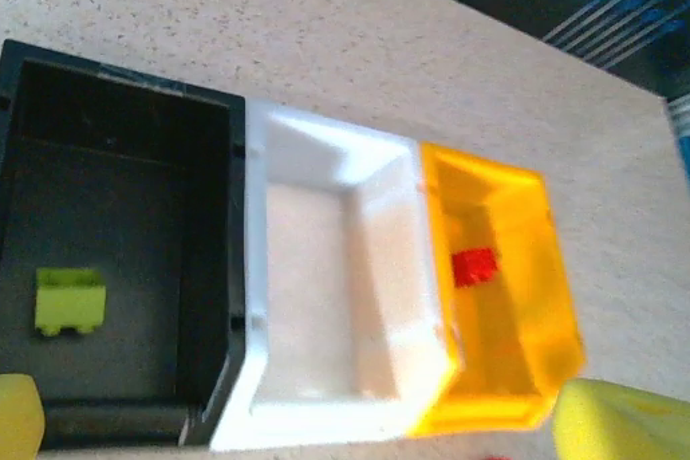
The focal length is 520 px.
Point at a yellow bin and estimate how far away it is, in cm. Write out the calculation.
Location: (512, 333)
Edge pixels: (496, 429), (505, 165)
Span in the image = √((505 − 496)² + (429 − 165)²) = 264 px
Real span ≈ 18.1 cm
Distance from the camera = focal length × real span / span in the image = 520 × 18.1 / 264 = 35.7 cm
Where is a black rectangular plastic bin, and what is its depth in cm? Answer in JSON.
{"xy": [110, 172], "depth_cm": 31.6}
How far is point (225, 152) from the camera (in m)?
0.279
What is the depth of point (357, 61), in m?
0.456
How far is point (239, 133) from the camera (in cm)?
27.8
